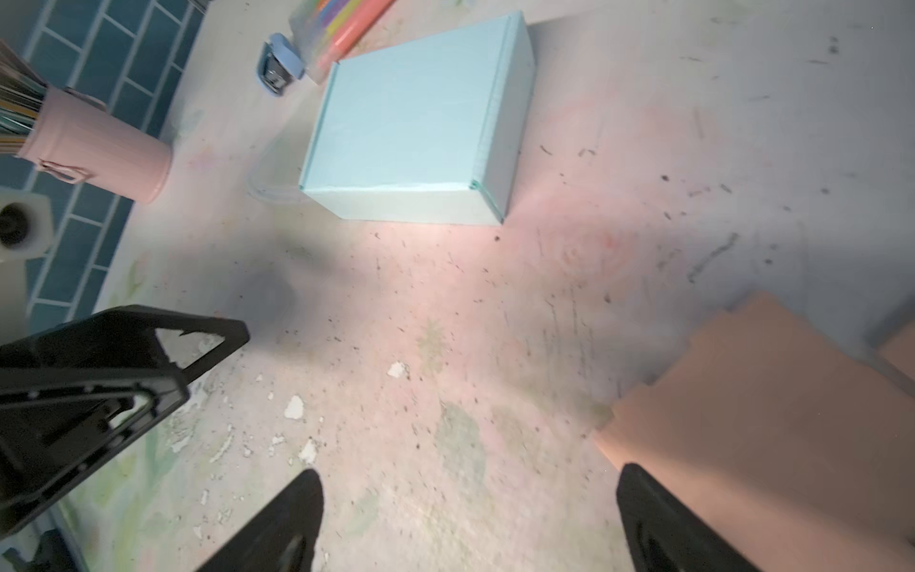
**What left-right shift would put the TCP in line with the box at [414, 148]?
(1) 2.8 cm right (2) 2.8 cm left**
(2) 2.8 cm left

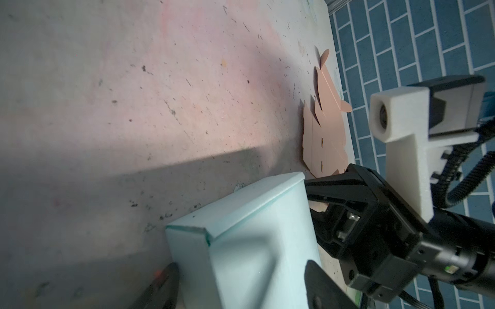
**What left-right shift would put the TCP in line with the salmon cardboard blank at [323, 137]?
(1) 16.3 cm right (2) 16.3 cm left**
(1) 16.3 cm right

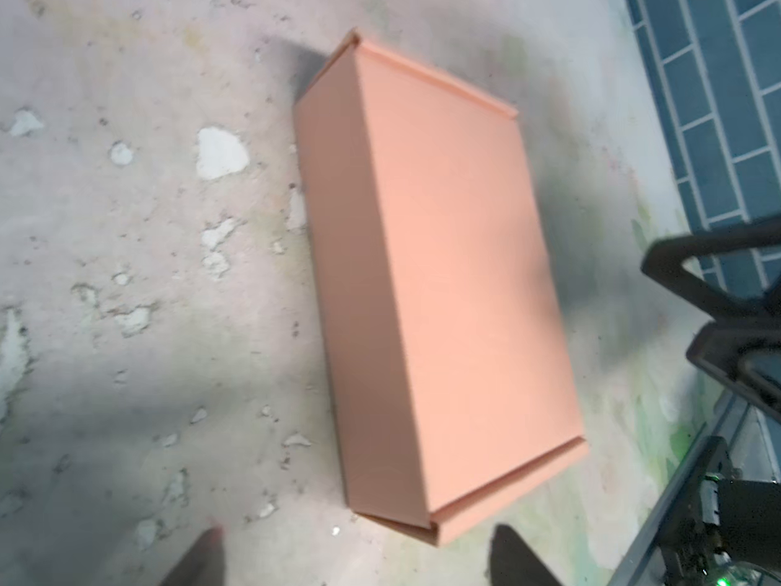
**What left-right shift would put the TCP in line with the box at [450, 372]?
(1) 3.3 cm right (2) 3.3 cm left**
(1) 3.3 cm right

